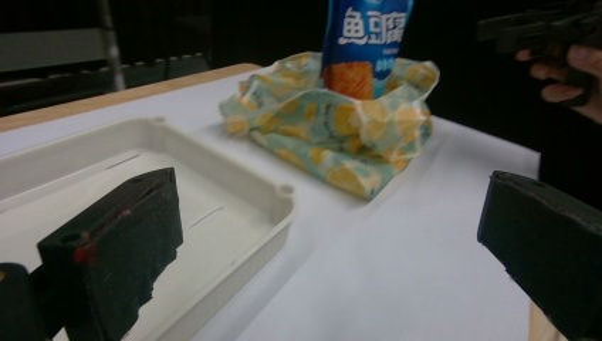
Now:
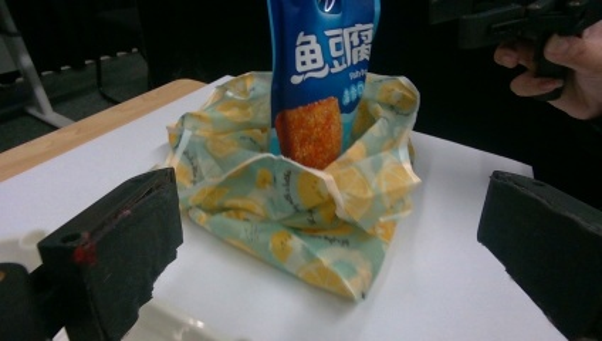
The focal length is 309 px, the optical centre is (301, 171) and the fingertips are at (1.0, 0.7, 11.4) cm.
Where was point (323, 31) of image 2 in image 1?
[366, 11]
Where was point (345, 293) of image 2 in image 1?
[359, 188]
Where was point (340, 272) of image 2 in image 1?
[357, 172]
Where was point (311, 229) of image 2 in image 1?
[340, 150]
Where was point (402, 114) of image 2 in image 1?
[423, 91]
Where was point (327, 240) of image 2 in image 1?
[350, 156]
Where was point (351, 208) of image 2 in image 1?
[371, 128]
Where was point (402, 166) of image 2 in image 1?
[413, 110]
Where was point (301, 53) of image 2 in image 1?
[348, 23]
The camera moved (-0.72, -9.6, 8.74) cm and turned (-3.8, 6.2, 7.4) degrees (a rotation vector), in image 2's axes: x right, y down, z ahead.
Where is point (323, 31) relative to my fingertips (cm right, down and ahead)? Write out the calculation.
Match in image 1: (366, 11)
Lens distortion: small
Corrected for the turn = (366, 11) rotated by (3.8, -6.2, -7.4) degrees = (311, -19)
Shift in y = -19 - 31 = -50 px
Pixels from centre = -19 - 171 = -190 px
Depth = (focal length * move down - pixels from centre * move ahead) / shift = (309 * (-9.6) - (-190) * 8.74) / (-50) = (-2966.4 - (-1660.6)) / (-50) = -1305.8 / (-50) = 26.1 cm
Right of the camera = (x - centre x) * depth / focal length = (323 - 301) * 26.1 / 309 = 1.9 cm
Down from the camera = (y - centre y) * depth / focal length = (31 - 171) * 26.1 / 309 = -11.8 cm
Offset = (right, down, depth) - fingertips = (1.9, -11.8, 26.1) - (1.0, 0.7, 11.4) = (0.9, -12.5, 14.7) cm
Would closing now pinch that exact spot? no
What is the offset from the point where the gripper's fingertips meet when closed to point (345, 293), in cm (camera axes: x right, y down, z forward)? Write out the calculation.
Match in image 1: (359, 188)
Lens distortion: small
Corrected for the turn = (359, 188) rotated by (3.8, -6.2, -7.4) degrees = (325, 162)
Shift in y = 162 - 293 = -131 px
Pixels from centre = 162 - 171 = -9 px
Depth = (focal length * move down - pixels from centre * move ahead) / shift = (309 * (-9.6) - (-9) * 8.74) / (-131) = (-2966.4 - (-78.66)) / (-131) = -2887.74 / (-131) = 22.0 cm
Right of the camera = (x - centre x) * depth / focal length = (345 - 301) * 22.0 / 309 = 3.1 cm
Down from the camera = (y - centre y) * depth / focal length = (293 - 171) * 22.0 / 309 = 8.7 cm
Offset = (right, down, depth) - fingertips = (3.1, 8.7, 22.0) - (1.0, 0.7, 11.4) = (2.1, 8.0, 10.6) cm
Would closing now pinch that exact spot? no
